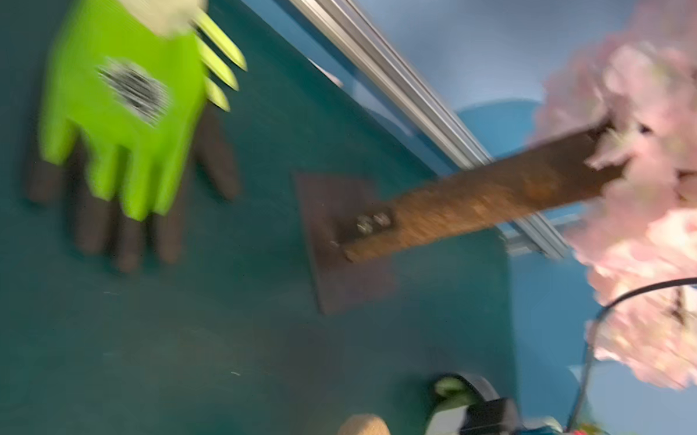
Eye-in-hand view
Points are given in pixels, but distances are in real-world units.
Find the distance between the spot at pixel x=75, y=318 and the spot at pixel x=424, y=416. Reply in plain English.
Close to 403 mm.
Please tell me the depth of the spot at pixel x=459, y=434 as seen from the camera. Reply in plain English.
Somewhere near 202 mm.
Depth comparison between the spot at pixel x=75, y=318 and the spot at pixel x=461, y=356: which is farther? Reply in plain English.
The spot at pixel x=461, y=356 is farther.
Where along the depth axis is the spot at pixel x=424, y=416, counting from the camera? Reply in plain English.
Its depth is about 471 mm.
is the spot at pixel x=164, y=334 behind the spot at pixel x=203, y=79 depth-wise
no
What distance separates the spot at pixel x=87, y=318 from the camera? Reply in plain English.
I'd say 231 mm.
Could you tell me how far apart the spot at pixel x=203, y=79 and the spot at pixel x=461, y=356 really are? Reply in plain English.
About 482 mm.
